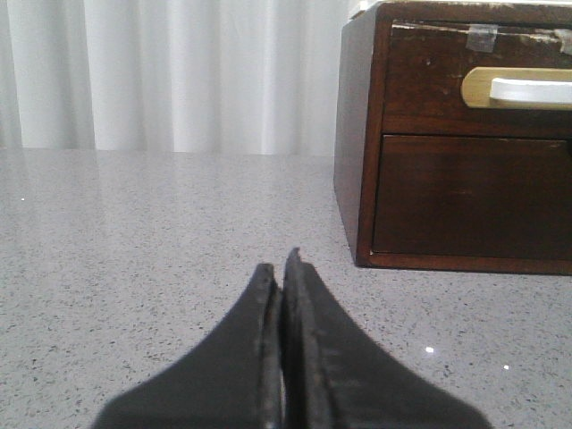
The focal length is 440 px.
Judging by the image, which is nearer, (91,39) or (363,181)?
(363,181)

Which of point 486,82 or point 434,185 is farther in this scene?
point 434,185

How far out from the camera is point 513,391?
0.784 feet

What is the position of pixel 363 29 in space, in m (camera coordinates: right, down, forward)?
(0.064, -0.139, 0.371)

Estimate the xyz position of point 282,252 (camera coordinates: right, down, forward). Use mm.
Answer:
(-4, 53, 399)

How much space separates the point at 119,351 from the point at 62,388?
0.036m

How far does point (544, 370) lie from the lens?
25.5 cm

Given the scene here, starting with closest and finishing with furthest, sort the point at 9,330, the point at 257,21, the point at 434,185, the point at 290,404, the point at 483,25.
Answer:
1. the point at 290,404
2. the point at 9,330
3. the point at 483,25
4. the point at 434,185
5. the point at 257,21

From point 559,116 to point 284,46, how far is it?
488 millimetres

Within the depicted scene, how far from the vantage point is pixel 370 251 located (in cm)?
36.9

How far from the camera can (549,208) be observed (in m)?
0.350

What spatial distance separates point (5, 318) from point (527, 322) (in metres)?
0.352

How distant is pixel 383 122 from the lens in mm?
338

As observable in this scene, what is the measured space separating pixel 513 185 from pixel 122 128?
25.69 inches

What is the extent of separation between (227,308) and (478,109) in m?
0.236

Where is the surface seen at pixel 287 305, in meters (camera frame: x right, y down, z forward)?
(0.000, 0.026, 0.105)

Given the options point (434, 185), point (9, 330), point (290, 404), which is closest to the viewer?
point (290, 404)

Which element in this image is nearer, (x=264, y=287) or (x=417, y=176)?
(x=264, y=287)

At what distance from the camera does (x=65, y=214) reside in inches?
19.06

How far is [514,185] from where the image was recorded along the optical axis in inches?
13.59

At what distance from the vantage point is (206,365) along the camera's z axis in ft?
0.213

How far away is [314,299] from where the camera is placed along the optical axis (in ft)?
0.298

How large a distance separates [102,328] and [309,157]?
1.770 feet
